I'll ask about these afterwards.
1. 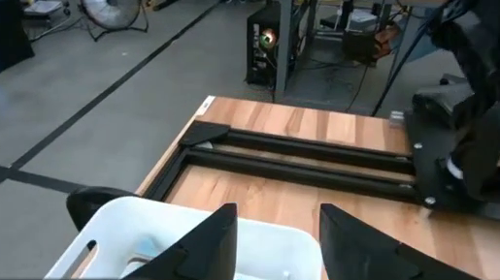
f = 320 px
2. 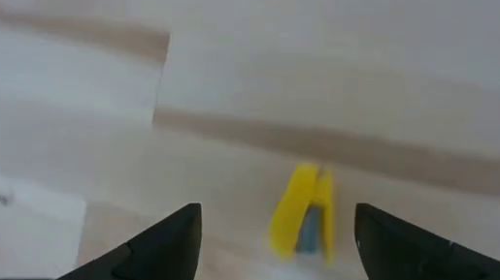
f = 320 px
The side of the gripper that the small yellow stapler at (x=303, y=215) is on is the right.
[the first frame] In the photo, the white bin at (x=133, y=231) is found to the left of the gripper.
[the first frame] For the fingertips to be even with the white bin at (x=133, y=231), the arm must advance 16.1 centimeters.
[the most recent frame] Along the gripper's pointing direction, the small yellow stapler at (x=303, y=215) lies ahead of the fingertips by 1.2 centimeters.
